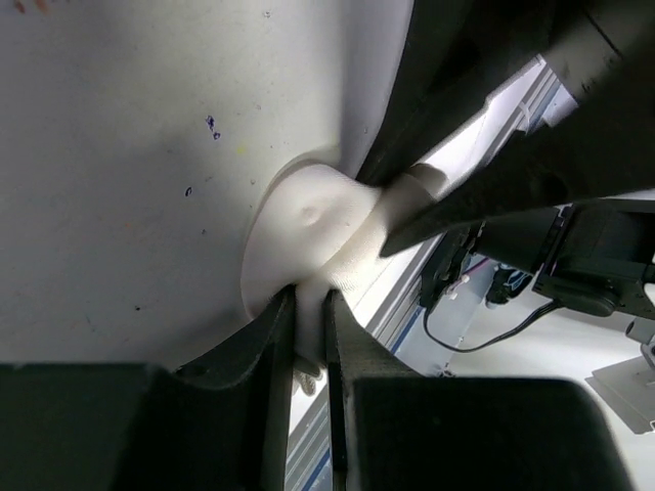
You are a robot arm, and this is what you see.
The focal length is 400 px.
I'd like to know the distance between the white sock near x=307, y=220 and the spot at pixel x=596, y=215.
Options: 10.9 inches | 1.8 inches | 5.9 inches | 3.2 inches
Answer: 10.9 inches
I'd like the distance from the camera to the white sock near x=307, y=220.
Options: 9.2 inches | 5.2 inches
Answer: 5.2 inches
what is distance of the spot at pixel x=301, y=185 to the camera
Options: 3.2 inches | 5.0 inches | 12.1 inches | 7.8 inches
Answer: 5.0 inches
